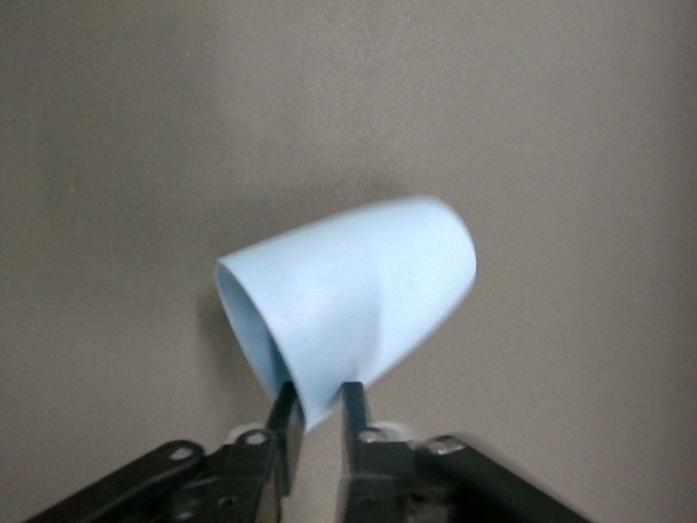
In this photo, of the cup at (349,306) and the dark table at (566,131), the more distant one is the dark table.
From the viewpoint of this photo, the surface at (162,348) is 21.4 centimetres away.
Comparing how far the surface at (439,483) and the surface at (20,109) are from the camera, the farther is the surface at (20,109).
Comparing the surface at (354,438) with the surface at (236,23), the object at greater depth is the surface at (236,23).
